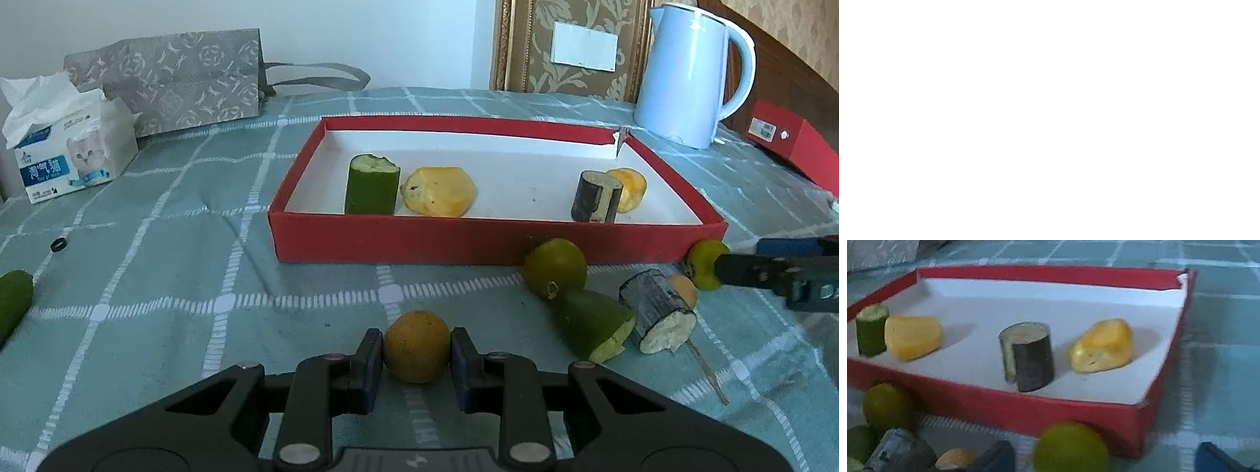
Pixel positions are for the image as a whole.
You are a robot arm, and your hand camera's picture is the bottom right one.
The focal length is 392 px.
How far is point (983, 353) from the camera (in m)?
0.301
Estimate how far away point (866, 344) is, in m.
0.301
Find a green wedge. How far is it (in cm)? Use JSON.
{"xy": [848, 458], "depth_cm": 16.8}
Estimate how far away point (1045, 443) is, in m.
0.173
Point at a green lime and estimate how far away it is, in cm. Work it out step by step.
Location: (1070, 458)
Edge pixels: (1032, 460), (1110, 455)
Size in the image = √((1110 − 1032)² + (460 − 455)²) = 78 px
Physical size ≈ 3.6 cm
Distance = focal length × physical size ÷ size in the image = 392 × 3.6 ÷ 78 = 18.1 cm
